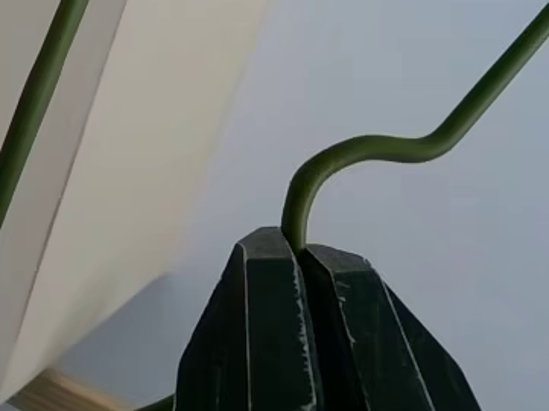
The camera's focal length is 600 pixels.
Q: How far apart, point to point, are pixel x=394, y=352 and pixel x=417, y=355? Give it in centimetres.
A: Just about 0.3 centimetres.
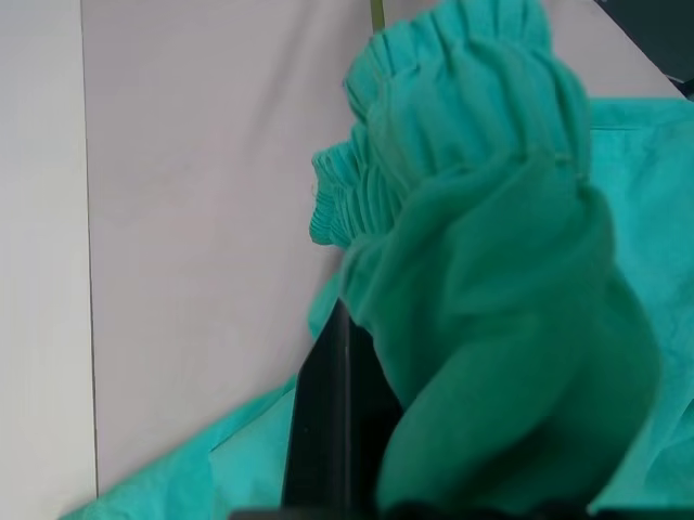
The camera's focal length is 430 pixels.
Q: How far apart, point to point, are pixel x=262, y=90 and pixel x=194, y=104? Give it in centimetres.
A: Just about 5.4 centimetres.
